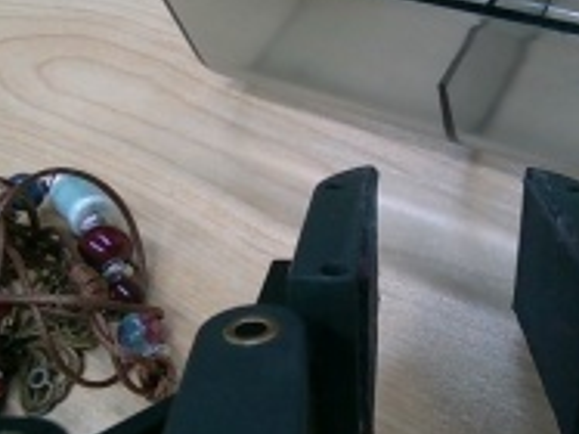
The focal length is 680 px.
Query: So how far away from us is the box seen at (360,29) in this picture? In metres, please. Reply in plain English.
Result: Measured from the camera, the box seen at (360,29) is 0.11 metres away.
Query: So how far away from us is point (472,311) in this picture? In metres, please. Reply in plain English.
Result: Measured from the camera, point (472,311) is 0.12 metres away.
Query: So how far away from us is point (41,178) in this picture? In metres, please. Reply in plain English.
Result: Measured from the camera, point (41,178) is 0.15 metres away.
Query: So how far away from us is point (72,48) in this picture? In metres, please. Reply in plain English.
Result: Measured from the camera, point (72,48) is 0.19 metres away.
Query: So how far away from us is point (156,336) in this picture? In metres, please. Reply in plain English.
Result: Measured from the camera, point (156,336) is 0.13 metres away.
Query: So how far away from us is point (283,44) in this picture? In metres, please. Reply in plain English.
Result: Measured from the camera, point (283,44) is 0.13 metres away.
